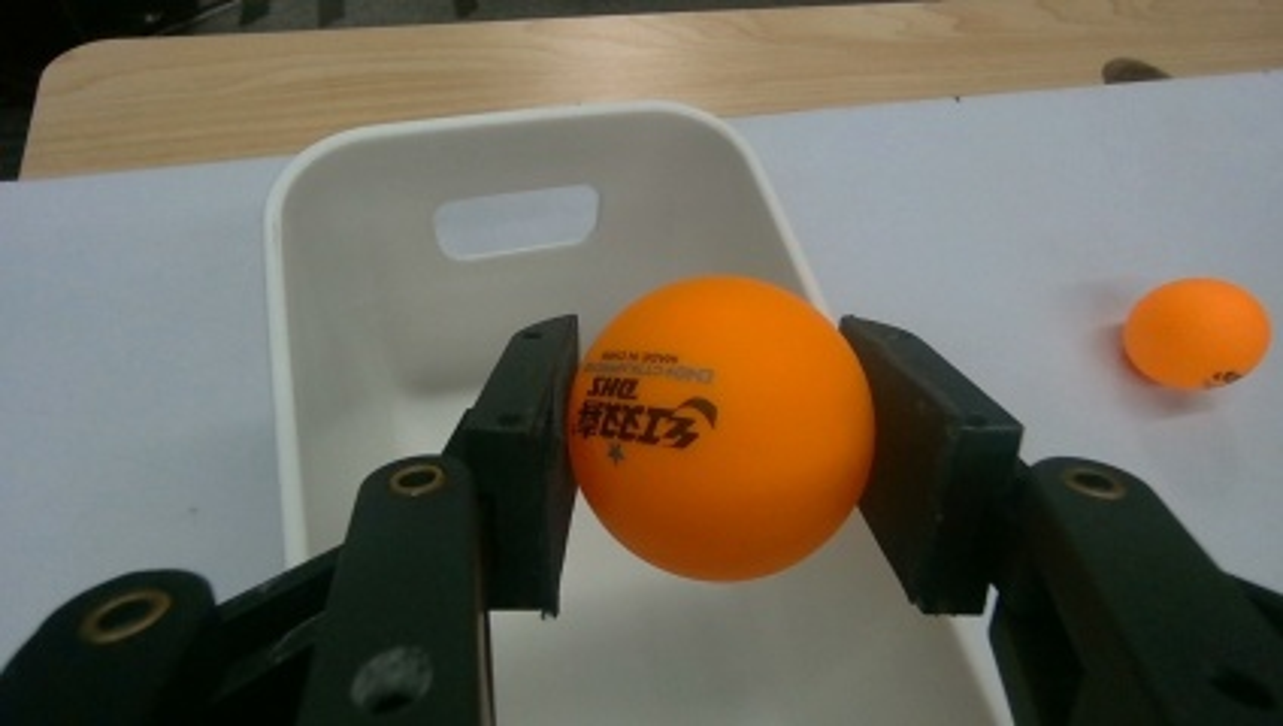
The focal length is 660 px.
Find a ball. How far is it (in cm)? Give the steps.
Position in the image: (718, 428)
Endpoints: (614, 320), (828, 534)
Apparent size = sqrt((828 - 614)^2 + (534 - 320)^2) = 303 px
Physical size: about 4.0 cm
Depth = focal length * physical size / apparent size = 660 * 4.0 / 303 = 8.7 cm
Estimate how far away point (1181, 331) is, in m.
0.226
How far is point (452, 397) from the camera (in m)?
0.204
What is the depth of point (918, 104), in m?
0.309
